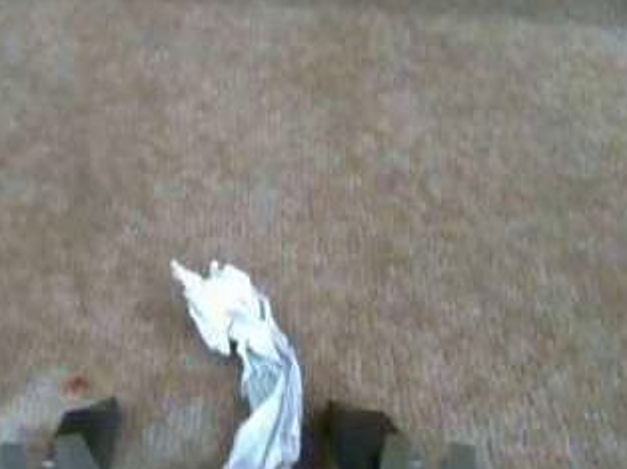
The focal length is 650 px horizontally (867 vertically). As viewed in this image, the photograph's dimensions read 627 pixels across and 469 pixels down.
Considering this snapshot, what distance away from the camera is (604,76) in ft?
1.257

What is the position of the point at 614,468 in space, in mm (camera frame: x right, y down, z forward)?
(92, 55, 223)

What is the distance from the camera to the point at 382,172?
307 mm

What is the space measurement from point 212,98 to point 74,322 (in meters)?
0.134

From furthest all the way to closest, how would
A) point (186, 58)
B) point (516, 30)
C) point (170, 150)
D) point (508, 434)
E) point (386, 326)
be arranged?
point (516, 30)
point (186, 58)
point (170, 150)
point (386, 326)
point (508, 434)

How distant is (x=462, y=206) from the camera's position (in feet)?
0.978

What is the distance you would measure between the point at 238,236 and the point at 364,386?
0.073m

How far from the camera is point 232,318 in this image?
8.99 inches

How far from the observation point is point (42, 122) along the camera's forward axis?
0.302 m

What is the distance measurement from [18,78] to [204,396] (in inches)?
7.51

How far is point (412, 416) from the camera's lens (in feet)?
0.737

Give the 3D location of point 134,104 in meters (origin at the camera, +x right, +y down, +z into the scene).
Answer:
(-0.091, -0.050, 0.320)

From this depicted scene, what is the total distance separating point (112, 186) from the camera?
0.278m

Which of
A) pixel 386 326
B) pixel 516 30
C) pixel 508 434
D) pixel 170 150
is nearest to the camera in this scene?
pixel 508 434

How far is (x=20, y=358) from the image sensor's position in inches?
8.43

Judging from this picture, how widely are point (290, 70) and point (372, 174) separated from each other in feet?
0.261

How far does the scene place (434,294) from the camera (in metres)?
0.261

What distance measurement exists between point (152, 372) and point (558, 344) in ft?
0.478

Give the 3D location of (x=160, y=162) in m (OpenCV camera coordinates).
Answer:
(-0.071, -0.025, 0.293)

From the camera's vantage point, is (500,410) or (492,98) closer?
(500,410)

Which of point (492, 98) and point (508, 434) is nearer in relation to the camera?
point (508, 434)

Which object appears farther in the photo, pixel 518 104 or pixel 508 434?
pixel 518 104

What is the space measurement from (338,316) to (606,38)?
254mm
